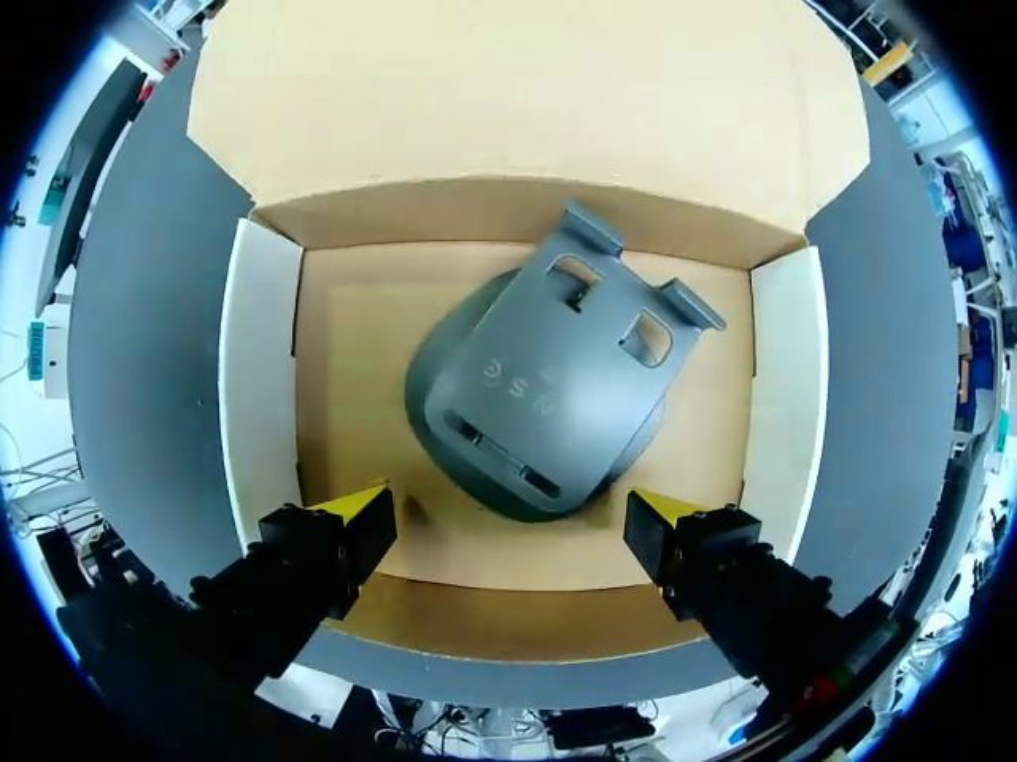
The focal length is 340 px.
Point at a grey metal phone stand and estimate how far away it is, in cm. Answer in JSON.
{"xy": [537, 384], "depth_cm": 9.2}
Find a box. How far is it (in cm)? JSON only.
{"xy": [482, 151], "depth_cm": 6.9}
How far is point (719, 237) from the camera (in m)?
0.09
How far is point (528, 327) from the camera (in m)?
0.09
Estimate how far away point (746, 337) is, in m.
0.11
